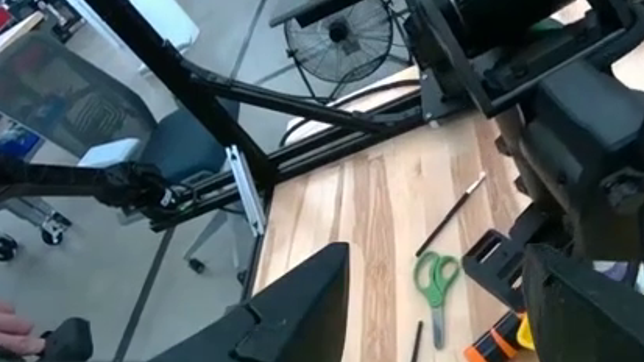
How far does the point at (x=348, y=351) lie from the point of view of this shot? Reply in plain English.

Seen from the camera, the point at (x=348, y=351) lies at a depth of 0.59 m.

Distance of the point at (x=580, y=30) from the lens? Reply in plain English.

The point at (x=580, y=30) has a depth from the camera of 0.21 m.

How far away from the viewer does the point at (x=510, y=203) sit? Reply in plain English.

Relative to the camera, the point at (x=510, y=203) sits at a depth of 0.59 m.

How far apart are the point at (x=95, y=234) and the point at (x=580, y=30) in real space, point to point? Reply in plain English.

Measured point to point, the point at (x=95, y=234) and the point at (x=580, y=30) are 3.36 m apart.

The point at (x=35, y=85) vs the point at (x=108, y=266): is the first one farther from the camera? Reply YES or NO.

NO.

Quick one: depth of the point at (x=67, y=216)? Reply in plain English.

From where the picture was taken, the point at (x=67, y=216) is about 3.63 m away.

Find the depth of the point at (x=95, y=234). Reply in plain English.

The camera is separated from the point at (x=95, y=234) by 3.22 m.

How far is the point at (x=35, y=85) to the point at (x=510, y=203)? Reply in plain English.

The Euclidean distance from the point at (x=35, y=85) to the point at (x=510, y=203) measures 1.78 m.

